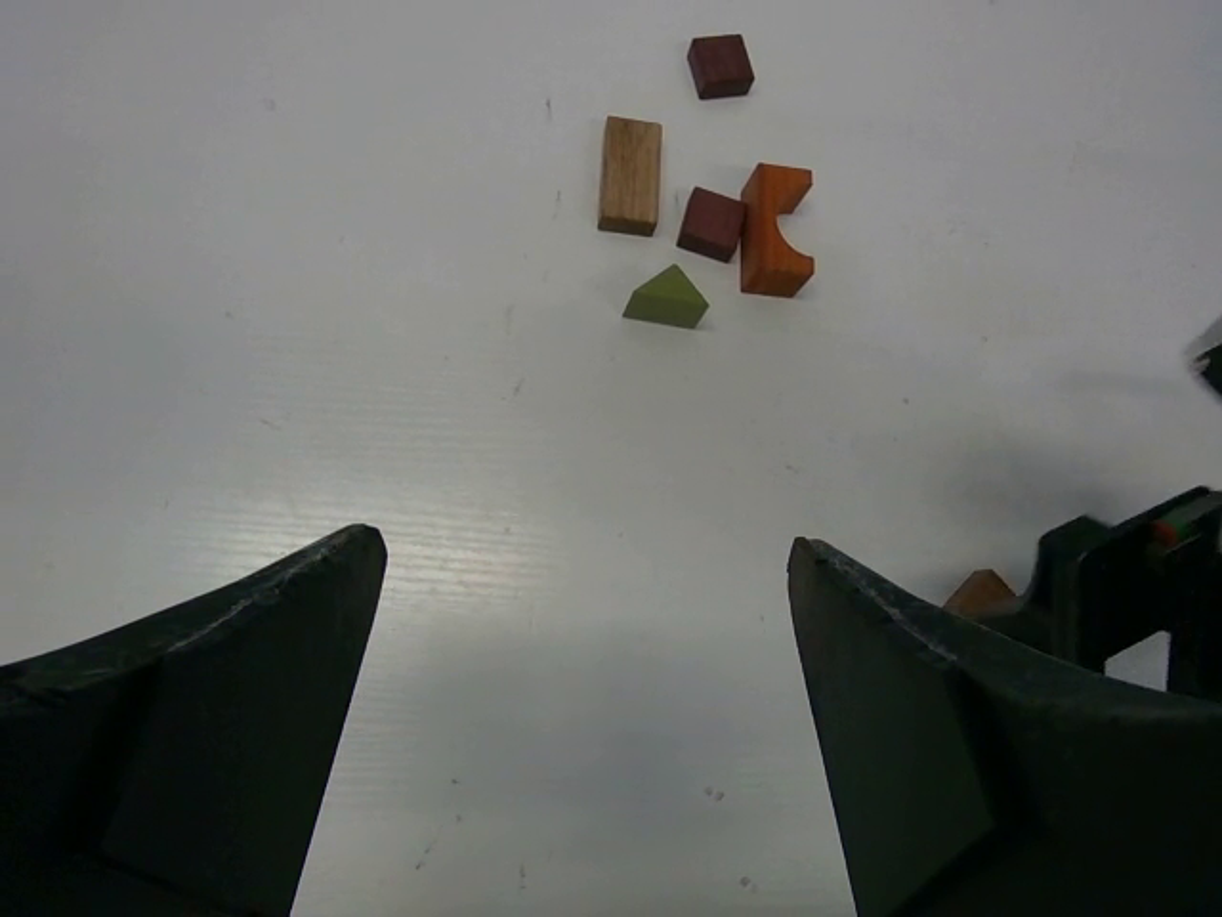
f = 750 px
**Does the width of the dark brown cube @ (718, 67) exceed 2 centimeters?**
Yes.

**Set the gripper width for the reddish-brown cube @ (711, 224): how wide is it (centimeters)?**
Somewhere near 3.0 centimeters.

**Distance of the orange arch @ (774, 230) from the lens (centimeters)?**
The depth is 37.6 centimeters.

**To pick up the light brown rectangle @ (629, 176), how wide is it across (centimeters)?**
Something like 3.0 centimeters.

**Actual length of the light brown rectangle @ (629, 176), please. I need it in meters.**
It's about 0.062 meters long.

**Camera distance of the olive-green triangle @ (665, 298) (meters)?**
Looks like 0.360 meters.

